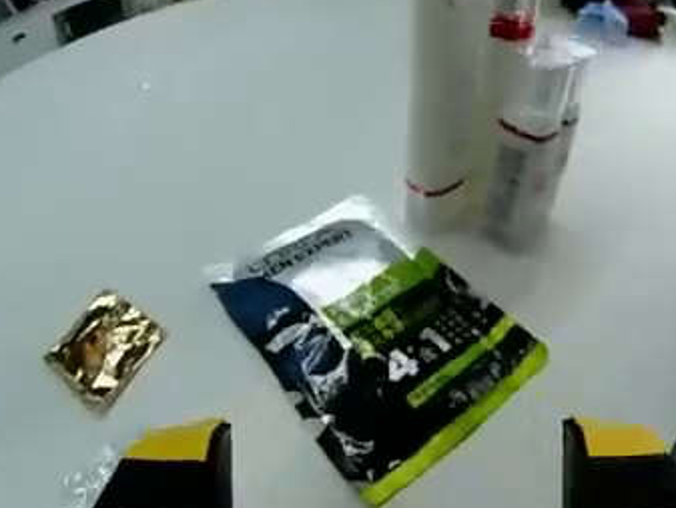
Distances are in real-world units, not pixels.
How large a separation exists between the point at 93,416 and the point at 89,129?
35.1 cm

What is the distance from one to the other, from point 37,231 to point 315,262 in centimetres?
24.3

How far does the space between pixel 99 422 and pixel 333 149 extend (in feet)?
0.853

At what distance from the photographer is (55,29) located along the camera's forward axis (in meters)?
1.591

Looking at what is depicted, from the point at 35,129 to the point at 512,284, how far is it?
567mm

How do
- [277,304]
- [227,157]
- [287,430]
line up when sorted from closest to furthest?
[287,430] < [277,304] < [227,157]

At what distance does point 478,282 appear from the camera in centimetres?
23.3

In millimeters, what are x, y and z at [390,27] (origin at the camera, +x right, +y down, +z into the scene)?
(75, -354, 595)

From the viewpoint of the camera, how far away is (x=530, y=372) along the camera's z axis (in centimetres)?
18.9

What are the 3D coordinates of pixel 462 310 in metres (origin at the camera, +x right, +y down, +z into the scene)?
(0.065, 0.030, 0.215)

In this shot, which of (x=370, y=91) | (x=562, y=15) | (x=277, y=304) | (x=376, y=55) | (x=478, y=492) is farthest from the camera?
(x=562, y=15)

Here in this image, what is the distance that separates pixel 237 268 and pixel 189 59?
0.428 m

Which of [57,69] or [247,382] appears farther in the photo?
[57,69]

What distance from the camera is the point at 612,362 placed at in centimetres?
18.6

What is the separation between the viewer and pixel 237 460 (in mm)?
169

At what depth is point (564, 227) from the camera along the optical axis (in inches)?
10.25

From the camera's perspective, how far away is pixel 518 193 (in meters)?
0.216

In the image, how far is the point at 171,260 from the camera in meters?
0.258

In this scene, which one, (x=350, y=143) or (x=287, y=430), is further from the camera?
(x=350, y=143)

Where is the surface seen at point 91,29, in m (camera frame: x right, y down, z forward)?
(-1.806, -1.556, 2.337)

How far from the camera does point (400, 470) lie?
16.2 centimetres

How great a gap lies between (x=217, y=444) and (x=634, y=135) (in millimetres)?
461

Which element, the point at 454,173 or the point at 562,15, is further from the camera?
the point at 562,15
